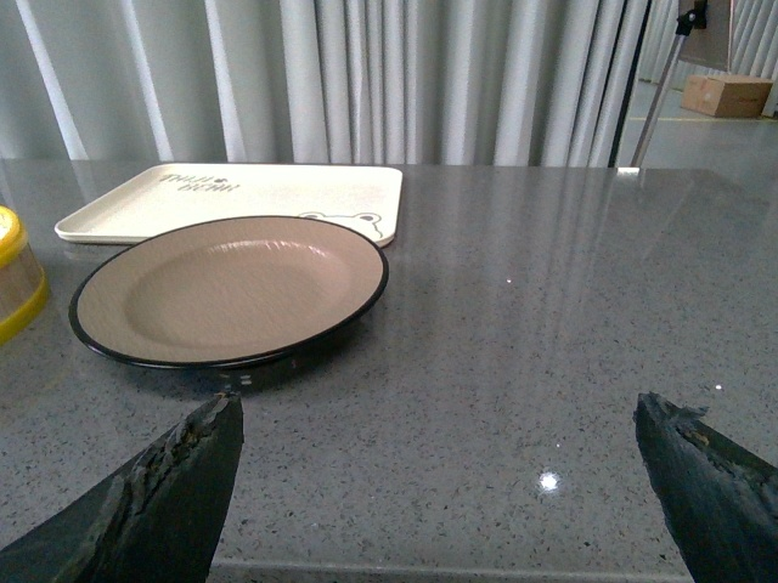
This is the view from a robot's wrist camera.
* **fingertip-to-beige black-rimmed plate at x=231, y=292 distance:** 321 mm
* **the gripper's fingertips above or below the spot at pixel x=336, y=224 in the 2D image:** below
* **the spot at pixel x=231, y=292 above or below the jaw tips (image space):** above
